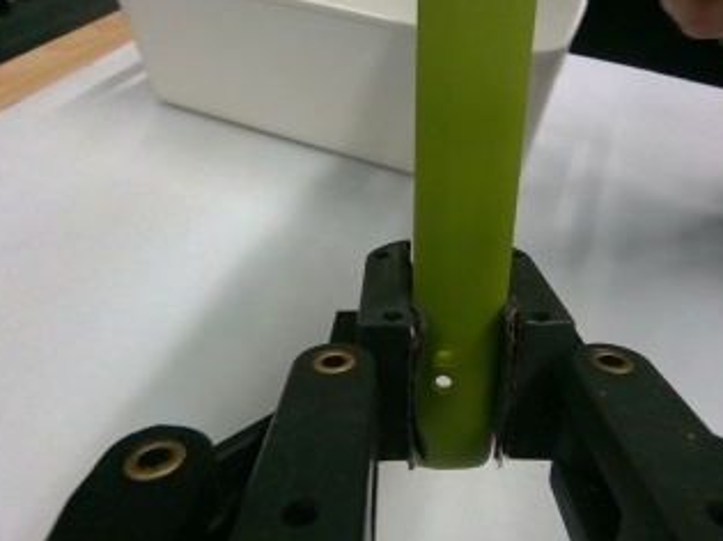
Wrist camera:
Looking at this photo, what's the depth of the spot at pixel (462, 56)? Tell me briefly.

2.8 in or so.

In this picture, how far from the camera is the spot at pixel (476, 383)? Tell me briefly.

Estimated at 3.4 in.

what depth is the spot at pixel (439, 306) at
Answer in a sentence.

I'd say 3.3 in.

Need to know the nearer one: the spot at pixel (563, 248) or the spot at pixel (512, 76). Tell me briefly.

The spot at pixel (512, 76).

